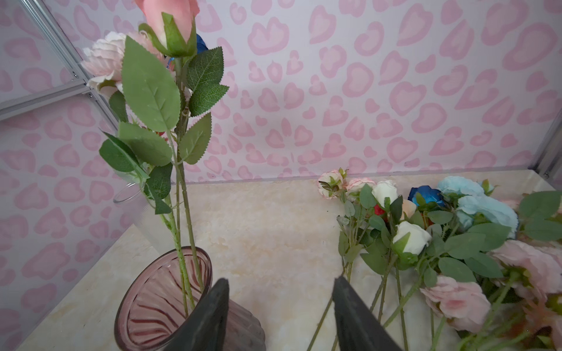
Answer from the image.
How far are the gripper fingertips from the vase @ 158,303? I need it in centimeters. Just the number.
20.6
